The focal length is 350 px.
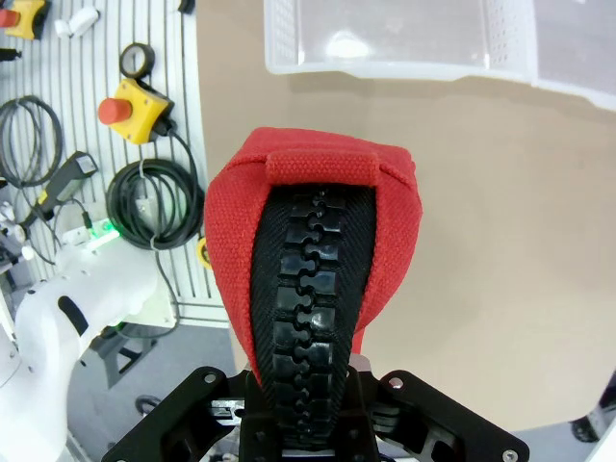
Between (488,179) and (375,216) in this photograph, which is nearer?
(375,216)

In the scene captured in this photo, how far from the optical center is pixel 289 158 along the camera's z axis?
82mm

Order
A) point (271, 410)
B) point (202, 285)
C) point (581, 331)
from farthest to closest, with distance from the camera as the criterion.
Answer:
1. point (202, 285)
2. point (581, 331)
3. point (271, 410)

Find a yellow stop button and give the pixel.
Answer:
(136, 106)

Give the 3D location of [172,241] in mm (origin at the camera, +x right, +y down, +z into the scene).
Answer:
(-206, 5, 505)

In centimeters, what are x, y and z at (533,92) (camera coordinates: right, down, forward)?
(22.8, -14.6, 28.0)

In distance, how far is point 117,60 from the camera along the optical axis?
1.505 feet

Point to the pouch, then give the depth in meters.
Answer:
(314, 255), 0.073 meters

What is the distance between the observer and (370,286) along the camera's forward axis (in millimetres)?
78

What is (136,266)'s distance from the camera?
20.35 inches

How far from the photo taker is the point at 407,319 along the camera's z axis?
388 millimetres

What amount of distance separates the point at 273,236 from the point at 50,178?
27.13 inches

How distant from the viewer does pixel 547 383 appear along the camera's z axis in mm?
395

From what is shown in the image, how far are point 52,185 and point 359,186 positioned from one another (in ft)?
2.107

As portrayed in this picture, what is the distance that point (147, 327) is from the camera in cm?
62.4

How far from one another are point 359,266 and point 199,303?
1.830 feet

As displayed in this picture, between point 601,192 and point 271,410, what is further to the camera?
point 601,192

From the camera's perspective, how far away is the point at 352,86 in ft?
1.017

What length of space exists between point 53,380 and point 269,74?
1.415ft
